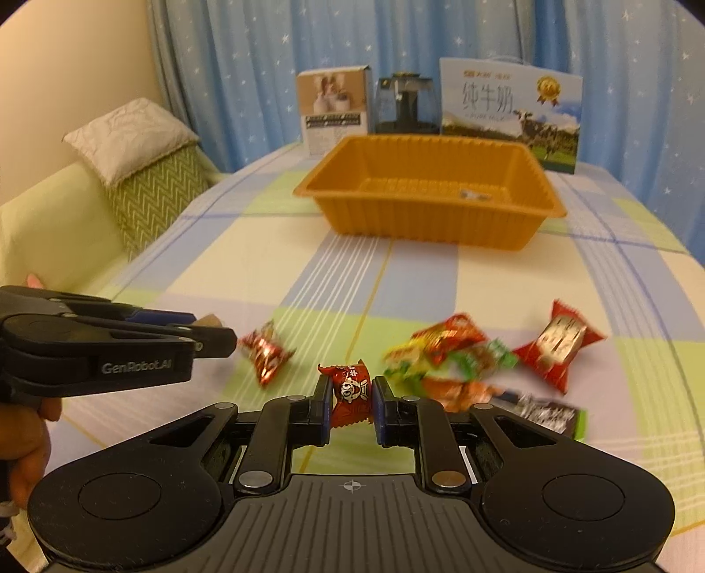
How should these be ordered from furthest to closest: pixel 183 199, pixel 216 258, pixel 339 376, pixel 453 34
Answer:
1. pixel 183 199
2. pixel 453 34
3. pixel 216 258
4. pixel 339 376

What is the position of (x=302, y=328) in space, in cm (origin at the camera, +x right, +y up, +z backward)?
(-3.9, -1.9, -26.3)

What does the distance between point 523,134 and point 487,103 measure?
87 millimetres

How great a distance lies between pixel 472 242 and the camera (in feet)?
1.069

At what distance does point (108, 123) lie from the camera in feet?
2.854

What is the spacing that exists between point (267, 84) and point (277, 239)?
3.255ft

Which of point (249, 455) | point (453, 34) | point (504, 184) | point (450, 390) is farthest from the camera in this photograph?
point (453, 34)

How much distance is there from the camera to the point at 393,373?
0.653 feet

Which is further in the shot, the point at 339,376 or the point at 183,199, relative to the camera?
the point at 183,199

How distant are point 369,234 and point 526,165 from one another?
0.230 m

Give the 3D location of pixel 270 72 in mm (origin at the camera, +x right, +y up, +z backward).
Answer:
(-289, 829, -943)

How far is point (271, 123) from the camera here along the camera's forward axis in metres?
1.103

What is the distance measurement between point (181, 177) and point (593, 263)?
1277 millimetres

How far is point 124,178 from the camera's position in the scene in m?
0.885

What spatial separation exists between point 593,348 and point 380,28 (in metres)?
0.926

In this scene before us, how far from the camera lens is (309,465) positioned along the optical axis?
173 millimetres

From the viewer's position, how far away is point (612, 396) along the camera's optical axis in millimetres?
174

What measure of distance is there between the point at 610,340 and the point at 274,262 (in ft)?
1.089

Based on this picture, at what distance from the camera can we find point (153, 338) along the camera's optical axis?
0.112 m

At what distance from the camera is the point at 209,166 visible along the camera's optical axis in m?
1.284

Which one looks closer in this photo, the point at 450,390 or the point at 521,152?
the point at 450,390

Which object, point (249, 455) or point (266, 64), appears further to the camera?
point (266, 64)

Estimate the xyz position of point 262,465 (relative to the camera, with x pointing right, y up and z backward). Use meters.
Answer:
(-0.018, -0.033, -0.061)
